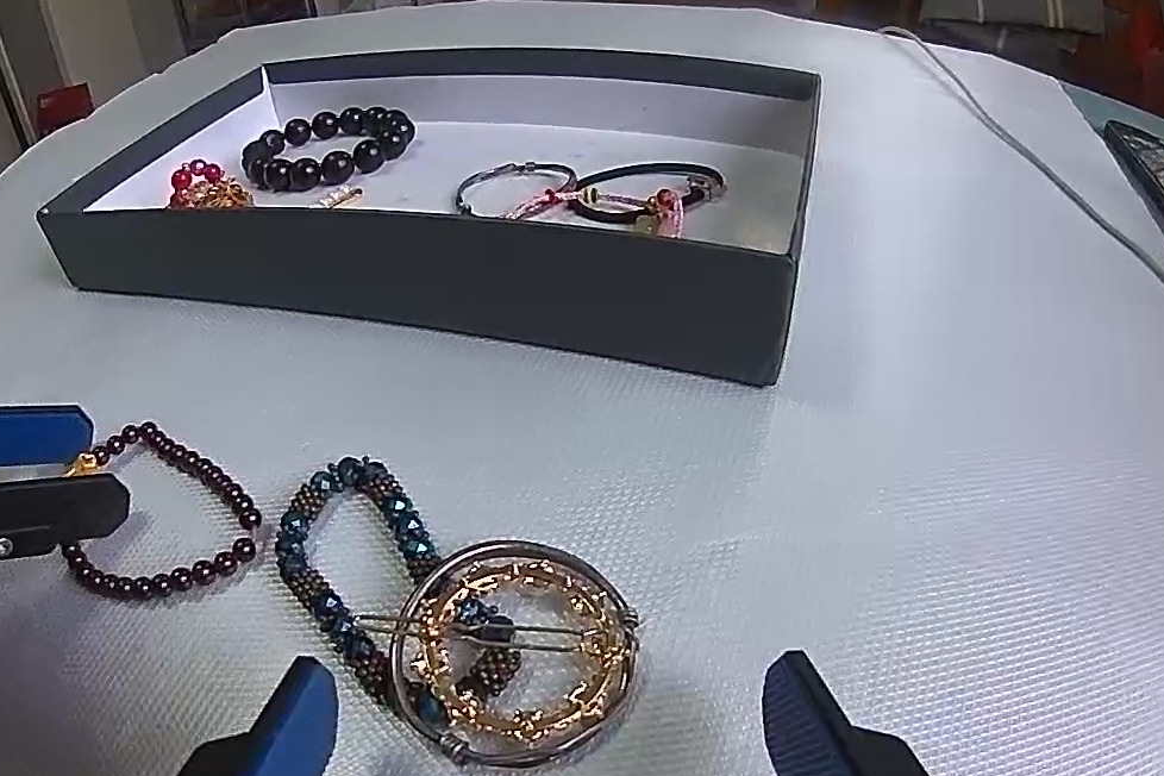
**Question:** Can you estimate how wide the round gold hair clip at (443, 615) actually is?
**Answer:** About 47 millimeters.

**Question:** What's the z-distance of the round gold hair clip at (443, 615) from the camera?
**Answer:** About 141 millimeters.

